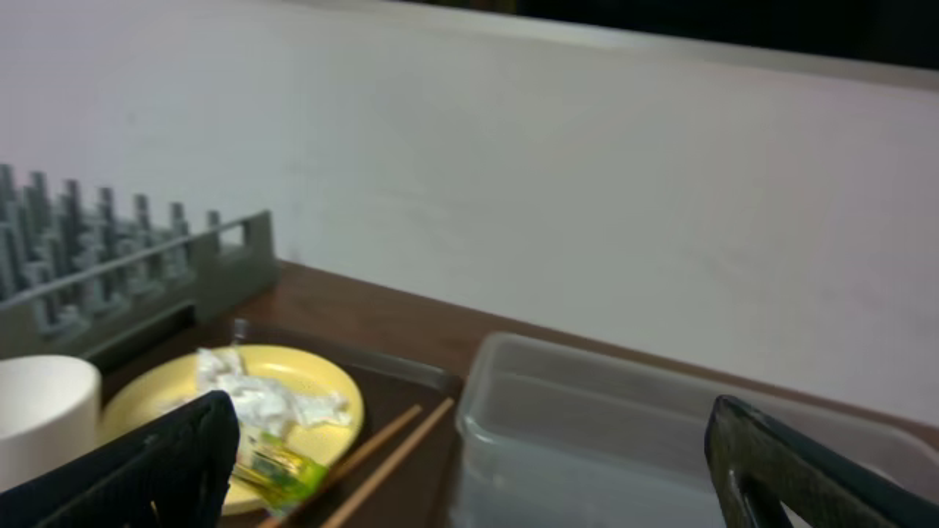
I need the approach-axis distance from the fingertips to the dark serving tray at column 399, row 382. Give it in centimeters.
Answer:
In the gripper's forward direction, the gap from the tips to the dark serving tray at column 399, row 382 measures 30.5 centimeters.
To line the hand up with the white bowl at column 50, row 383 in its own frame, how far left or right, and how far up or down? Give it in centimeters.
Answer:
To line the gripper up with the white bowl at column 50, row 383 in its own frame, it should move 25.4 centimeters to the left and 11.5 centimeters down.
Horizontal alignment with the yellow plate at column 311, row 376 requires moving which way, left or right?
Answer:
Relative to the end effector, the yellow plate at column 311, row 376 falls on the left.
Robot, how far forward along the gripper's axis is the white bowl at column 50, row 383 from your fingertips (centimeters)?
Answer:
The gripper's remaining advance to be level with the white bowl at column 50, row 383 is 15.7 centimeters.
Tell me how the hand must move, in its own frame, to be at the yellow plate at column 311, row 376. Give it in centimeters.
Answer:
The TCP reaches the yellow plate at column 311, row 376 after a tool-frame translation of 14.2 centimeters to the left, 20.4 centimeters down and 27.8 centimeters forward.
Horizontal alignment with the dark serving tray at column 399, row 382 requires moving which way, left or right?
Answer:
The dark serving tray at column 399, row 382 lies to the gripper's left.
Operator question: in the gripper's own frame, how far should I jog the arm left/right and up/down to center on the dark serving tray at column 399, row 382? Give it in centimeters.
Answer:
The alignment correction needed for the dark serving tray at column 399, row 382 in the gripper frame is 6.7 centimeters to the left and 23.1 centimeters down.
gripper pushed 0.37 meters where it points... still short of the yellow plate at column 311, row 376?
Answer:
no
